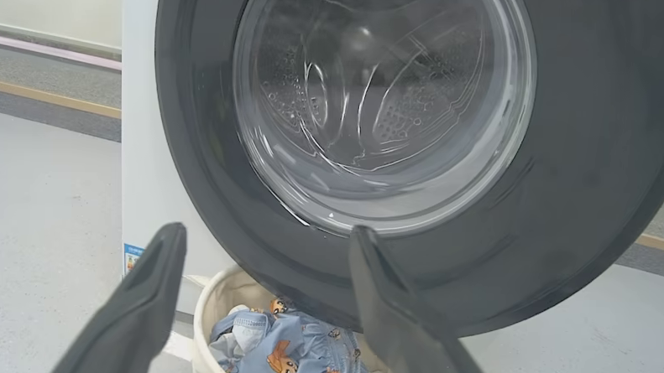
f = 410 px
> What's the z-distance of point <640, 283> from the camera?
121.5 centimetres
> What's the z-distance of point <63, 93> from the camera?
107.9 centimetres
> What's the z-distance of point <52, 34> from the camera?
115.2 centimetres
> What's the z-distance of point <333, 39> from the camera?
49.3 centimetres
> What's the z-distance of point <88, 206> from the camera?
89.2 centimetres
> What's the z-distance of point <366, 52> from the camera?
50.1 centimetres
